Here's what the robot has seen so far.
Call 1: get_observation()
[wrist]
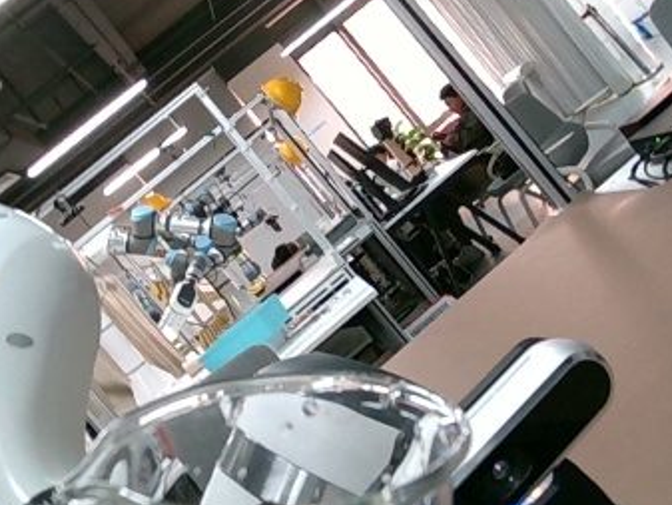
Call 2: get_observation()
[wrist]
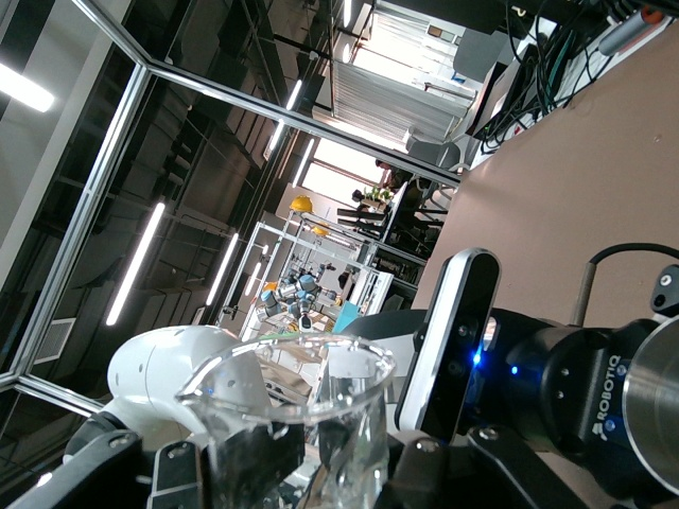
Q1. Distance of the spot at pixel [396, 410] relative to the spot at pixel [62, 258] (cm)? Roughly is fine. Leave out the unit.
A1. 148

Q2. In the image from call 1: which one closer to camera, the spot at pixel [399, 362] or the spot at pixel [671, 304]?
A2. spot at pixel [671, 304]

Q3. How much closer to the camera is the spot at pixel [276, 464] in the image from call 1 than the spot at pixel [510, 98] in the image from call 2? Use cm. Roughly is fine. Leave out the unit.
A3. 88

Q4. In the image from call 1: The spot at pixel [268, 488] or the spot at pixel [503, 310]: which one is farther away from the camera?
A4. spot at pixel [503, 310]

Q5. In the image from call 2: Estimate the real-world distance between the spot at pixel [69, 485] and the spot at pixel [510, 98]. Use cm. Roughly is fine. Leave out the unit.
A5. 113

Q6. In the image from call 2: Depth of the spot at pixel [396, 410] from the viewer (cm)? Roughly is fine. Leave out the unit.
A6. 21

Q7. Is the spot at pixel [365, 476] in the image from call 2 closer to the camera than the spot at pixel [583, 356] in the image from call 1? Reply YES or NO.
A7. YES

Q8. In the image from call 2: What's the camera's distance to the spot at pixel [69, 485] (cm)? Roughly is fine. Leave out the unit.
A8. 9

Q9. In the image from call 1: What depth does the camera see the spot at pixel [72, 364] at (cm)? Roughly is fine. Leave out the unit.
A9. 46

